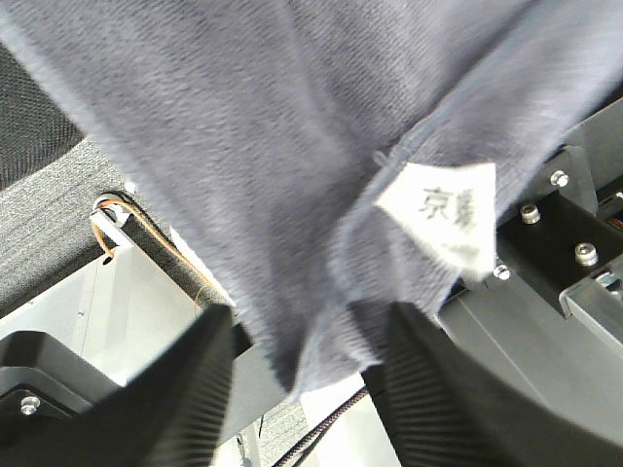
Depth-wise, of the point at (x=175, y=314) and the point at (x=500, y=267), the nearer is the point at (x=500, y=267).
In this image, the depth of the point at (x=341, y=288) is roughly 13.5 cm.
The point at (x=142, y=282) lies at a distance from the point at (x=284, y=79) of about 90.2 cm.
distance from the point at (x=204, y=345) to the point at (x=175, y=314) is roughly 97.5 cm
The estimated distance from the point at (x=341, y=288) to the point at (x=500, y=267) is 22.3 cm.
